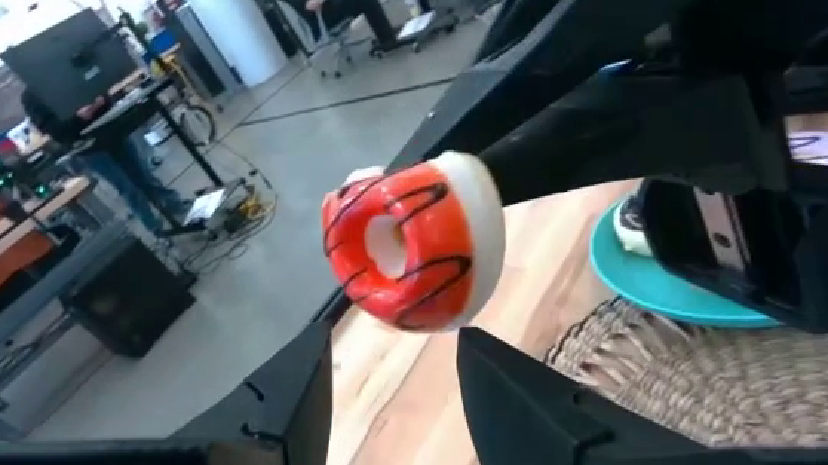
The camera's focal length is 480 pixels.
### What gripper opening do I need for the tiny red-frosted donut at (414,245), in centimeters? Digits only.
4

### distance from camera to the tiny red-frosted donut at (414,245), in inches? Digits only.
4

